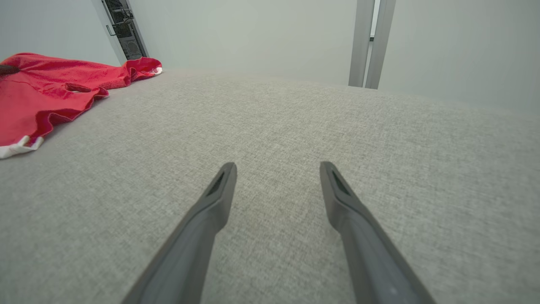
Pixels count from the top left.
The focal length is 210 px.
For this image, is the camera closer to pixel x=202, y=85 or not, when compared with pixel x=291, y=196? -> No.
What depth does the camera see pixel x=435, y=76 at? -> 459 mm.
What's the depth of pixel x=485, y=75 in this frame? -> 407 mm.
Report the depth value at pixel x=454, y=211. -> 98 mm.
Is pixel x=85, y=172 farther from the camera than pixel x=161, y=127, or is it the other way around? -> Pixel x=161, y=127.
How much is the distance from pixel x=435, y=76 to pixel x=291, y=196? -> 536 mm.
